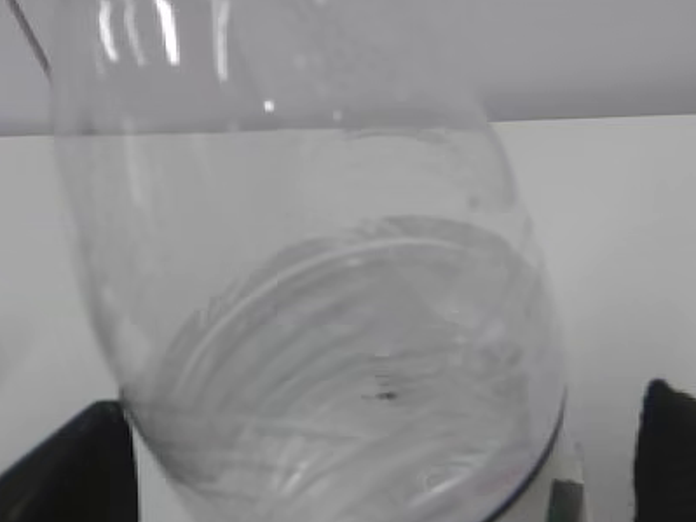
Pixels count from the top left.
the surface at 72,168 or the surface at 646,27 nearer camera ... surface at 646,27
estimated depth of the surface at 72,189 (meters) ... 0.520
sensor-to-surface at 4,304 distance (meters) ... 0.444
depth order the surface at 625,56 vs the surface at 274,70 - farther ... surface at 274,70
3D dist the surface at 625,56 to the surface at 274,70 (meters) ... 0.199
spatial distance the surface at 4,304 to the surface at 72,168 (meters) ... 0.128
the surface at 46,103 depth value (meters) ... 0.602
real distance the surface at 646,27 to the surface at 46,103 (meters) ... 0.403
